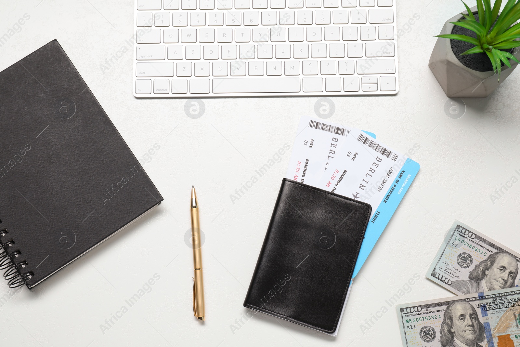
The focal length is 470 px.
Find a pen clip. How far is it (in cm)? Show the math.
Pixel: (194, 299)
Opposite edges: (192, 277), (195, 316)
Size in pixels = √((195 − 192)² + (316 − 277)²) = 39 px
Physical size ≈ 4.1 cm
Distance = focal length × physical size ÷ size in pixels = 470 × 4.1 ÷ 39 = 49.4 cm
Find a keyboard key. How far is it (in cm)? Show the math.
Pixel: (256, 85)
Opposite edges: (214, 86), (299, 84)
Size in pixels = √((299 − 214)² + (86 − 84)²) = 85 px
Physical size ≈ 9.3 cm
Distance = focal length × physical size ÷ size in pixels = 470 × 9.3 ÷ 85 = 51.4 cm
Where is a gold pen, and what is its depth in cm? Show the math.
Pixel: (196, 260)
Opposite edges: (192, 185), (201, 320)
Size in pixels = √((201 − 192)² + (320 − 185)²) = 135 px
Physical size ≈ 14.1 cm
Distance = focal length × physical size ÷ size in pixels = 470 × 14.1 ÷ 135 = 49.1 cm
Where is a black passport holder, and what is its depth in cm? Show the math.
Pixel: (308, 256)
Opposite edges: (288, 320), (327, 192)
Size in pixels = √((327 − 288)² + (320 − 192)²) = 134 px
Physical size ≈ 14.0 cm
Distance = focal length × physical size ÷ size in pixels = 470 × 14.0 ÷ 134 = 49.1 cm
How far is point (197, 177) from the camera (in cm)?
51.5
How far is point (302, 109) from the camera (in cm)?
51.8
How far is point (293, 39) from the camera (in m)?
0.518
